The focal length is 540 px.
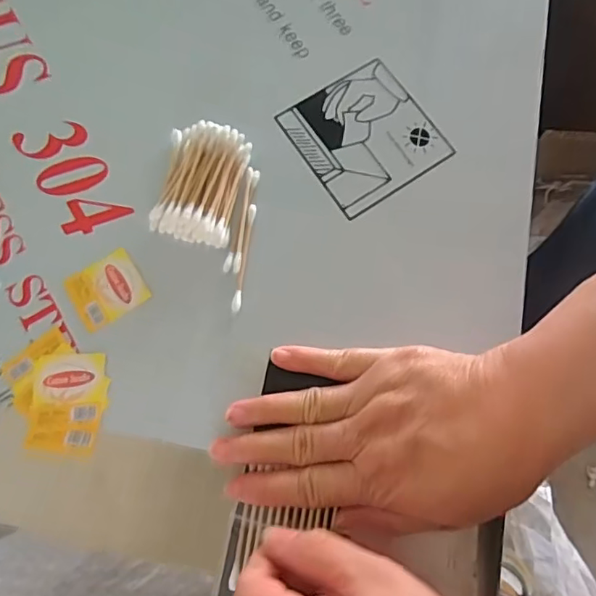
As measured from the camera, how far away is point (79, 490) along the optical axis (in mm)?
298

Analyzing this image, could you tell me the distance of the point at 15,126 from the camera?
0.371 m

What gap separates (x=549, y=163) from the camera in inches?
19.75

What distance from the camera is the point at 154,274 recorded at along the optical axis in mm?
339

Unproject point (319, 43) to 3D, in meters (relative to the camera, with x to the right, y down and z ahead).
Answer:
(0.016, -0.185, 0.395)

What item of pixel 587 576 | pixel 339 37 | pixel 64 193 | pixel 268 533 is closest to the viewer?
pixel 268 533

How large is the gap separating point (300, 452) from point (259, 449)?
0.87 inches

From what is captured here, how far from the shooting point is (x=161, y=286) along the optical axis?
337mm

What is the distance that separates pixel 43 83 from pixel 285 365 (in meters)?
0.262

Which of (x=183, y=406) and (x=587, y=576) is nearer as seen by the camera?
(x=183, y=406)

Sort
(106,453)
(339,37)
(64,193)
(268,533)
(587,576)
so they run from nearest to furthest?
1. (268,533)
2. (106,453)
3. (64,193)
4. (339,37)
5. (587,576)

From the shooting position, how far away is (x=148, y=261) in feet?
1.119

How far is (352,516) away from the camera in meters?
0.283

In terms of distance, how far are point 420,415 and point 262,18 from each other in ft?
1.007

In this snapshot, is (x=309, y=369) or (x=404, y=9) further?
(x=404, y=9)

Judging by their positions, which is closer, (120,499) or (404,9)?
(120,499)

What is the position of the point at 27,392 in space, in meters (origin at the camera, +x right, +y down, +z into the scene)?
(-0.157, 0.055, 0.318)

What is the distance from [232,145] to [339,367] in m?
0.159

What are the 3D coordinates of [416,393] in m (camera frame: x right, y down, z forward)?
(0.061, 0.049, 0.281)

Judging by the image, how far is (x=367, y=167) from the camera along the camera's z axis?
36.2 centimetres

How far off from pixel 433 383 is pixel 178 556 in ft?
0.528

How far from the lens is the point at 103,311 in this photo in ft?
1.090

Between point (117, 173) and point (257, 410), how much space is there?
0.186 metres
